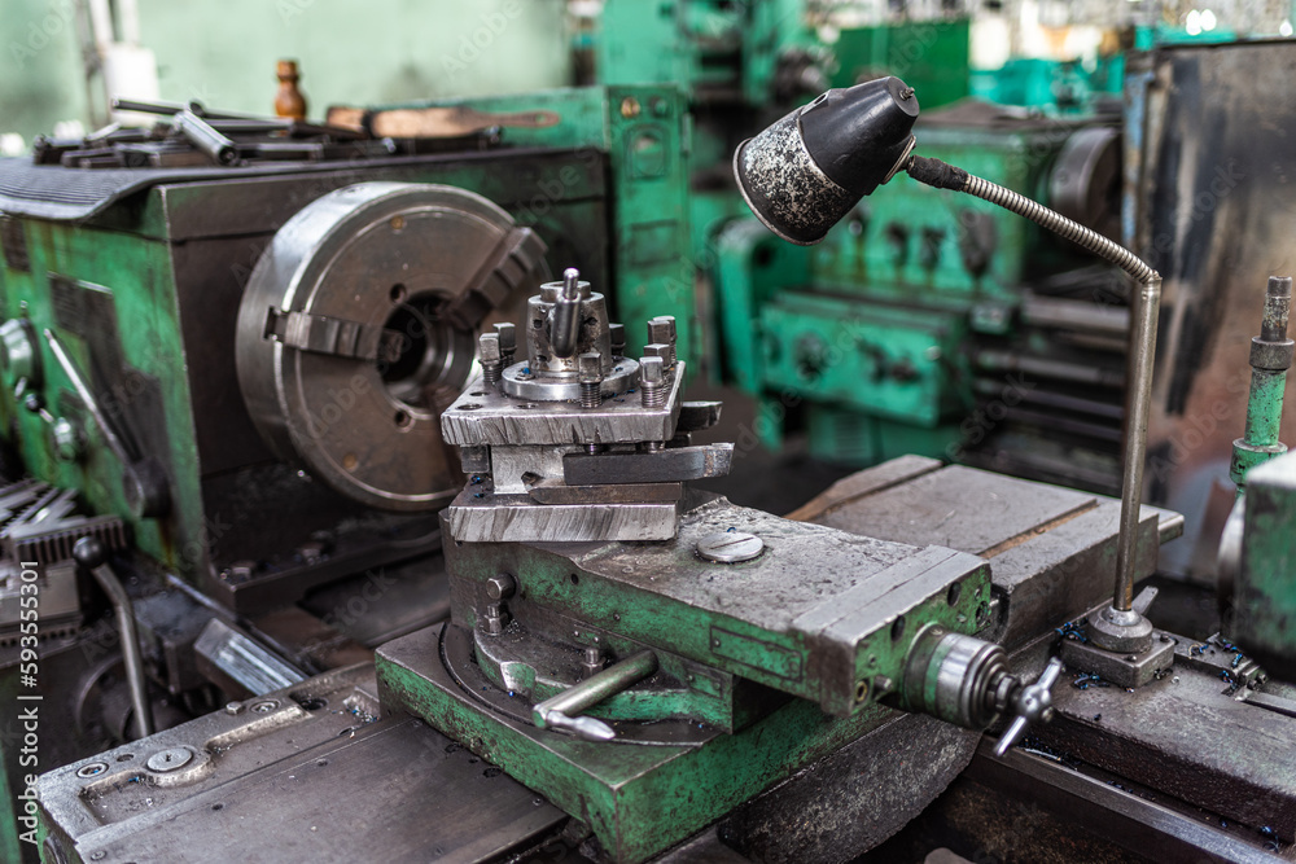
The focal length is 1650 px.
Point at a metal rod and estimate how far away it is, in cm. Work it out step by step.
Location: (1135, 437)
Edges: (1122, 610), (1154, 273)
Apparent size = √((1154 − 1122)² + (610 − 273)²) = 339 px
Physical size ≈ 22.8 cm
Depth = focal length × physical size / apparent size = 1650 × 22.8 / 339 = 111.0 cm
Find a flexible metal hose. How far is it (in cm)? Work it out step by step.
Location: (1029, 210)
Edges: (910, 158), (1159, 277)
Apparent size = √((1159 − 910)² + (277 − 158)²) = 276 px
Physical size ≈ 17.5 cm
Depth = focal length × physical size / apparent size = 1650 × 17.5 / 276 = 104.6 cm
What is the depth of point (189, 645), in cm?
145.5
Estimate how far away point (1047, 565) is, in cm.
121.5
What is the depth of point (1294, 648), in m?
0.86
